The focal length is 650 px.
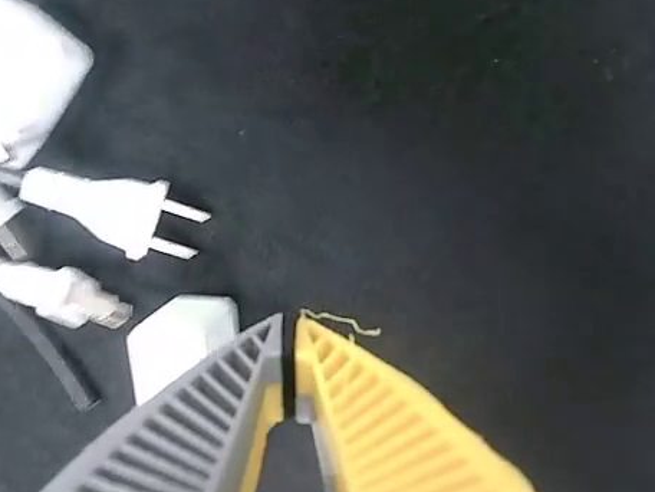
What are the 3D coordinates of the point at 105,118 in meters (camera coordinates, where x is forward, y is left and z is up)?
(0.207, 0.071, 0.040)

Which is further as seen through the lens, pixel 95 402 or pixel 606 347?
pixel 95 402

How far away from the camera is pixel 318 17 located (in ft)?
0.638

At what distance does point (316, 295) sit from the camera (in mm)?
205

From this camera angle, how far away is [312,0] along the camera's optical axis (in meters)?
0.194

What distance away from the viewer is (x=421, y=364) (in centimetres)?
20.3

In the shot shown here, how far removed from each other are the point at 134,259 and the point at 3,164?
48 millimetres

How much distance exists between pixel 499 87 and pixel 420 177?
34 mm

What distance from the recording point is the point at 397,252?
0.655 feet

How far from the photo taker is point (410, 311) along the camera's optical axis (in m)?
0.201

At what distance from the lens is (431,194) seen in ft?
0.643

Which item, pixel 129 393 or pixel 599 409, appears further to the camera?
pixel 129 393

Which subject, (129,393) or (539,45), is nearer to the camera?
(539,45)

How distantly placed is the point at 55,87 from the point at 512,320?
15.4 cm

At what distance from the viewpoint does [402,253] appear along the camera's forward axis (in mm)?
199

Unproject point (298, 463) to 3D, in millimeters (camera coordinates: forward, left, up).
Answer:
(212, 10, -70)

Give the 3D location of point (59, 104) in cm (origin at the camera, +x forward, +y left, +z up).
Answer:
(20.2, 8.3, 4.4)

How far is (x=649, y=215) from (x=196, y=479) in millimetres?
154

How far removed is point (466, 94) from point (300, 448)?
0.121 metres

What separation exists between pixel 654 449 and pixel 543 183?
0.280ft

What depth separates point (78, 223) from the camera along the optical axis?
0.697 feet
